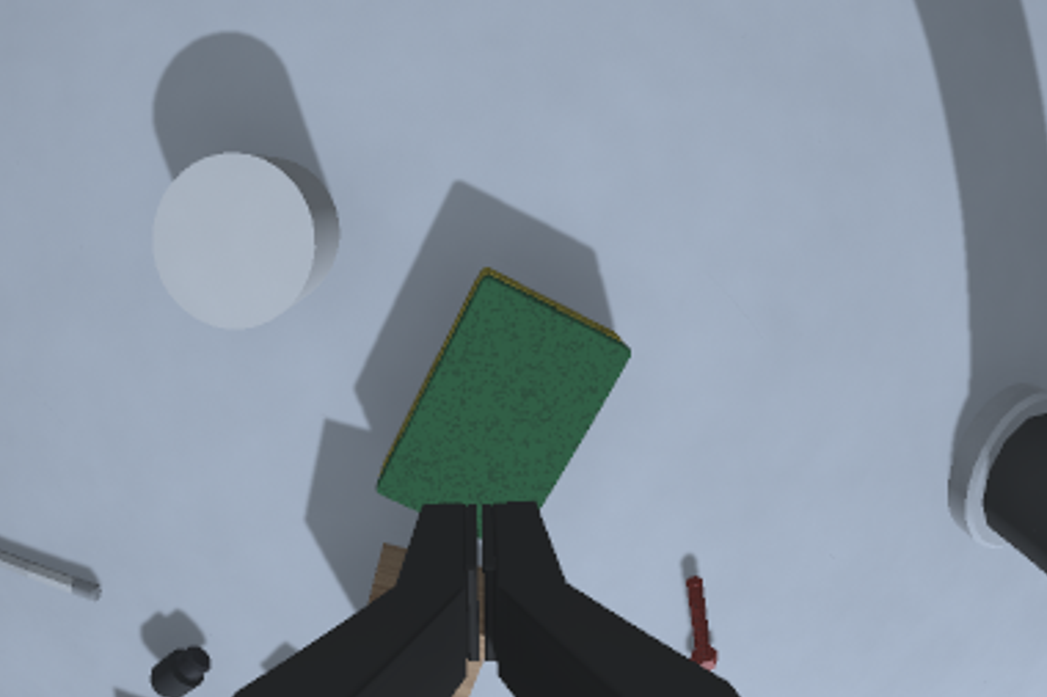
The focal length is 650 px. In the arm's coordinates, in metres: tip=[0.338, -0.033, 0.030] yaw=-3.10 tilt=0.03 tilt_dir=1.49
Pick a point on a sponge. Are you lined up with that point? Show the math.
Sponge: at (502, 400)
Where the gripper would land: (477, 367)
Offset right in the picture: about 0.009 m
Offset up in the picture: about -0.012 m
Picture right, in the arm's axes = (cos(yaw), sin(yaw)) = (cos(-3.10), sin(-3.10)) = (-0.999, -0.042)
Picture up, in the arm's axes = (-sin(yaw), cos(yaw)) = (0.042, -0.999)
Move = offset right * picture right + offset up * picture up = 0.009 * (-0.999, -0.042) + (-0.012) * (0.042, -0.999) = (-0.009, 0.012) m
New position = tip + move = (0.338, -0.033) + (-0.009, 0.012) = (0.329, -0.021) m
Length of the move = sqrt((-0.009)^2 + 0.012^2) = 0.015 m
Lined up (within 0.02 m)? 0.015 < 0.02, so yes
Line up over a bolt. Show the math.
Bolt: at (701, 623)
Where the gripper would land: (477, 367)
Offset right in the picture: about 0.104 m
Offset up in the picture: about -0.135 m
Picture right, in the arm's axes = (cos(yaw), sin(yaw)) = (cos(-3.10), sin(-3.10)) = (-0.999, -0.042)
Picture up, in the arm's axes = (-sin(yaw), cos(yaw)) = (0.042, -0.999)
Move = offset right * picture right + offset up * picture up = 0.104 * (-0.999, -0.042) + (-0.135) * (0.042, -0.999) = (-0.110, 0.130) m
New position = tip + move = (0.338, -0.033) + (-0.110, 0.130) = (0.228, 0.097) m
Length of the move = sqrt((-0.110)^2 + 0.130^2) = 0.170 m
Lined up already (within 0.02 m)? 0.170 >= 0.02, so no
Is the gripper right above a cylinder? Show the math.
Cylinder: at (243, 238)
Where the gripper would land: (477, 367)
Offset right in the picture: about -0.076 m
Offset up in the picture: about 0.049 m
Picture right, in the arm's axes = (cos(yaw), sin(yaw)) = (cos(-3.10), sin(-3.10)) = (-0.999, -0.042)
Picture up, in the arm's axes = (-sin(yaw), cos(yaw)) = (0.042, -0.999)
Move = offset right * picture right + offset up * picture up = -0.076 * (-0.999, -0.042) + 0.049 * (0.042, -0.999) = (0.078, -0.046) m
New position = tip + move = (0.338, -0.033) + (0.078, -0.046) = (0.416, -0.079) m
Length of the move = sqrt(0.078^2 + (-0.046)^2) = 0.091 m
Lined up (within 0.02 m)? 0.091 >= 0.02, so no
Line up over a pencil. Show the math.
Pencil: at (12, 560)
Where the gripper would land: (477, 367)
Offset right in the picture: about -0.253 m
Offset up in the picture: about -0.114 m
Picture right, in the arm's axes = (cos(yaw), sin(yaw)) = (cos(-3.10), sin(-3.10)) = (-0.999, -0.042)
Picture up, in the arm's axes = (-sin(yaw), cos(yaw)) = (0.042, -0.999)
Move = offset right * picture right + offset up * picture up = -0.253 * (-0.999, -0.042) + (-0.114) * (0.042, -0.999) = (0.248, 0.125) m
New position = tip + move = (0.338, -0.033) + (0.248, 0.125) = (0.586, 0.092) m
Length of the move = sqrt(0.248^2 + 0.125^2) = 0.278 m
Lined up already (within 0.02 m)? 0.278 >= 0.02, so no
